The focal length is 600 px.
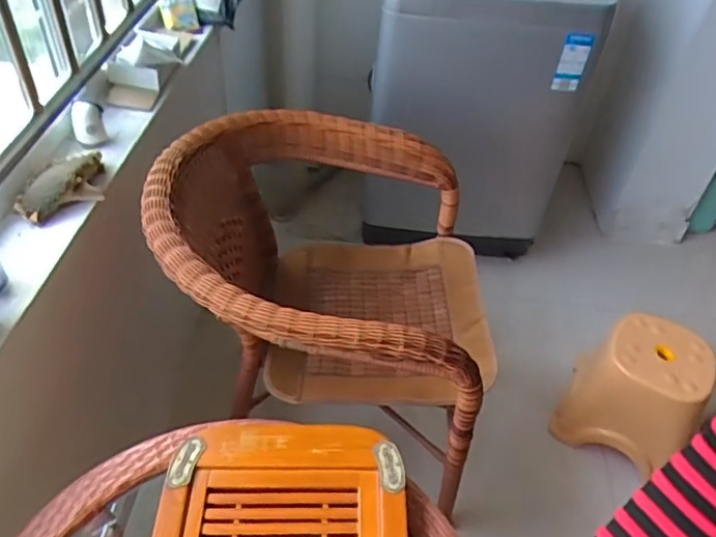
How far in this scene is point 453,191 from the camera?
4.457 feet

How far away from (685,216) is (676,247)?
11.3 cm

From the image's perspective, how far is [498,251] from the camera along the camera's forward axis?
2.03m

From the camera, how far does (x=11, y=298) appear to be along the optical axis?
34.80 inches

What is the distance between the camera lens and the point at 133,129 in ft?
4.02

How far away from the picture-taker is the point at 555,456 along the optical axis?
157.3cm

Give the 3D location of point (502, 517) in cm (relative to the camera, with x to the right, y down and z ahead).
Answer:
(34.2, 59.2, 144.0)

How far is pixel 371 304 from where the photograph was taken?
1.31 meters

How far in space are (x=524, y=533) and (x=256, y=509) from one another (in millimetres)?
922

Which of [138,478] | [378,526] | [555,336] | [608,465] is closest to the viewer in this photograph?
[378,526]

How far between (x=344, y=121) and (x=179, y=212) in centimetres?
41.7

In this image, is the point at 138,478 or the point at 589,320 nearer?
the point at 138,478

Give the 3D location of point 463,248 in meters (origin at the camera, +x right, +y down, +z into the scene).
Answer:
(0.239, -0.046, 1.372)

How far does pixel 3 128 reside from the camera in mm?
922

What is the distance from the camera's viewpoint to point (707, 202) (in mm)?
2101

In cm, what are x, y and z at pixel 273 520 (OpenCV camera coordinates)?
(-10.3, 30.5, 73.1)

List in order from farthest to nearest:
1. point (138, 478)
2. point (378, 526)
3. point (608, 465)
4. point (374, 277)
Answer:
1. point (608, 465)
2. point (374, 277)
3. point (138, 478)
4. point (378, 526)

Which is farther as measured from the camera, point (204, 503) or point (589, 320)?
point (589, 320)

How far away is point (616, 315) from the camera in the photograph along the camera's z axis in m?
2.08

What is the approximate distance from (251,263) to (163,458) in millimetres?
493

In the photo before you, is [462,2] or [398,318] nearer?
[398,318]

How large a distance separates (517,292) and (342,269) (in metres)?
0.88

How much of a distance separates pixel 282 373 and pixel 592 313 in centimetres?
136.6
